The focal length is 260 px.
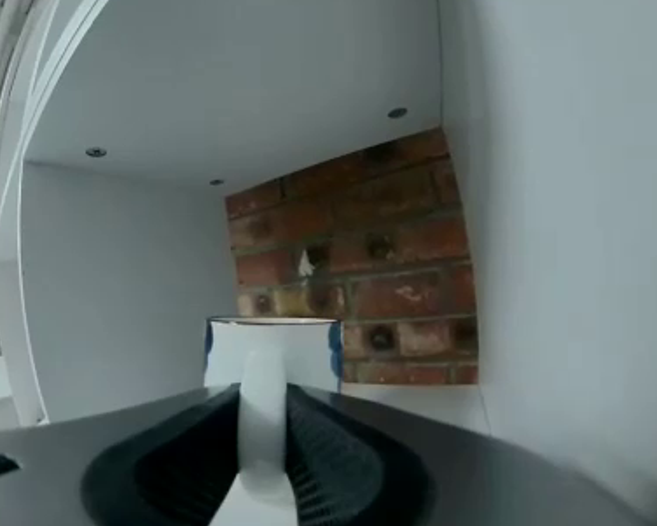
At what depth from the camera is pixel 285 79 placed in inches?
5.06

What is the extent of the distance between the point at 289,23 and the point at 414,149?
25.3 centimetres

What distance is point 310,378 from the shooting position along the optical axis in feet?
0.385

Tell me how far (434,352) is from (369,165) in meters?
0.244

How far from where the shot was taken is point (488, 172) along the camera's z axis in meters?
0.125

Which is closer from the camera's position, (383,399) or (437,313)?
(383,399)

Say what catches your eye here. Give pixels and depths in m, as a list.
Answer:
- brick wall (374, 266): 0.338 m
- cup (313, 348): 0.122 m

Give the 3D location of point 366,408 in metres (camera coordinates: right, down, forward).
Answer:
(0.015, 0.051, 0.089)

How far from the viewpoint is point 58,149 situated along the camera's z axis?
111mm

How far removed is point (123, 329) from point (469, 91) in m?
0.277

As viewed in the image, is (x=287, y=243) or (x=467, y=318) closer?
(x=467, y=318)

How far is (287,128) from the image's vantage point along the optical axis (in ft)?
0.603

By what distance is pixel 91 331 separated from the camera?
14.5cm

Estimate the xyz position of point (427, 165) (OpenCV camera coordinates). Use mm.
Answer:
(121, -114, 308)

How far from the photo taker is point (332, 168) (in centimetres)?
34.7

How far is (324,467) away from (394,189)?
30.2cm

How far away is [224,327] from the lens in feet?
0.380

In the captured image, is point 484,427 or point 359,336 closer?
point 484,427
